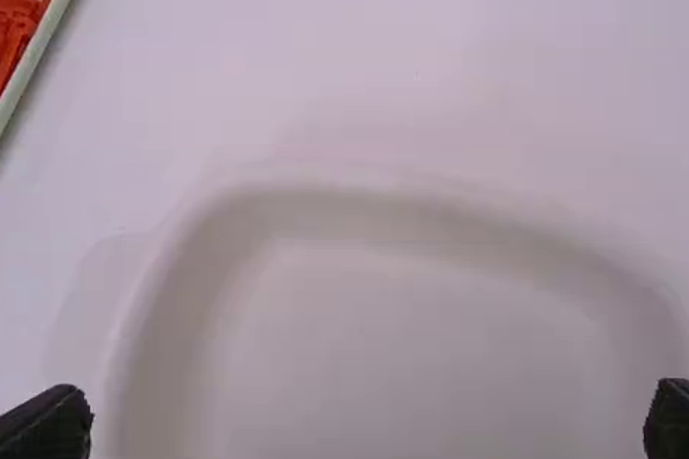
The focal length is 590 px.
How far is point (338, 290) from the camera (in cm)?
23.3
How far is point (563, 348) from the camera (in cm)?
21.4
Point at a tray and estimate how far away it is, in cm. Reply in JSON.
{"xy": [18, 86], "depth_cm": 27.9}
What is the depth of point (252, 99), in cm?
27.2
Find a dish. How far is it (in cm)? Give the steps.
Position in the image: (398, 194)
Endpoints: (113, 366), (685, 366)
Span in pixels = 685 − 113 = 572 px
Physical span ≈ 18.5 cm
Depth = focal length × physical span / span in pixels = 590 × 18.5 / 572 = 19.1 cm
